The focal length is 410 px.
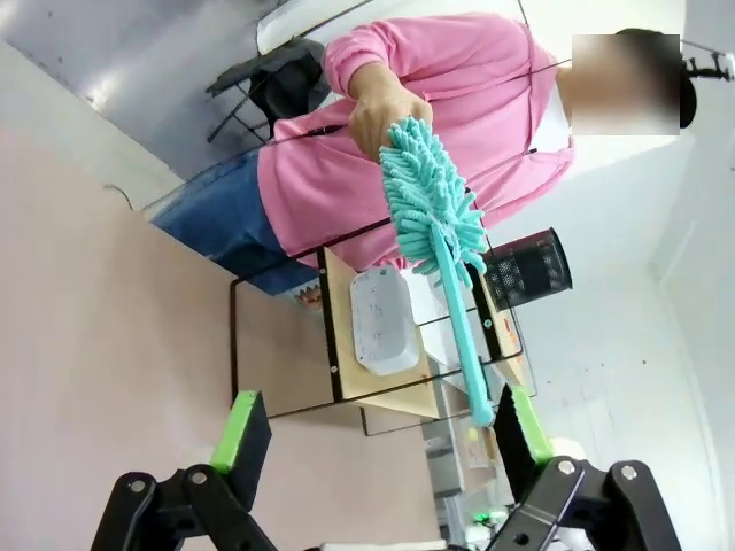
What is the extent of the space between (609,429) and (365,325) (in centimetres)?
347.1

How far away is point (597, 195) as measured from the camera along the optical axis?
2627 mm

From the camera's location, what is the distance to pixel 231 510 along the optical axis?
81 mm

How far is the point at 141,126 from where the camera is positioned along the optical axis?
1503 mm

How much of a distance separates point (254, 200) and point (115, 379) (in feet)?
1.570

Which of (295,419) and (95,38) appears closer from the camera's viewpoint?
(295,419)

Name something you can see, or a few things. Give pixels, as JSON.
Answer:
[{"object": "duster", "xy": [430, 219]}, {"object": "shelf", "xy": [403, 396]}]

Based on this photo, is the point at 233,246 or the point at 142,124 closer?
the point at 233,246

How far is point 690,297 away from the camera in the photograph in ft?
9.087

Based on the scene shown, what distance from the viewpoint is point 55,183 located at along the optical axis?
0.337 metres

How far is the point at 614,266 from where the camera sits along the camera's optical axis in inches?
136.66

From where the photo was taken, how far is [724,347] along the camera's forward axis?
2.318 m

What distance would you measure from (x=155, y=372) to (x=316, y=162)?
46.5 centimetres

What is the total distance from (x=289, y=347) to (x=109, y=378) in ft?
1.212

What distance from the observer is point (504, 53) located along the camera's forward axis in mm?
642

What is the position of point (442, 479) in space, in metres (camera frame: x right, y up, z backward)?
(0.398, -1.099, -2.276)

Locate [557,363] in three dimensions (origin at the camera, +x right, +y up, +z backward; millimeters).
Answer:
(1664, -631, -3511)
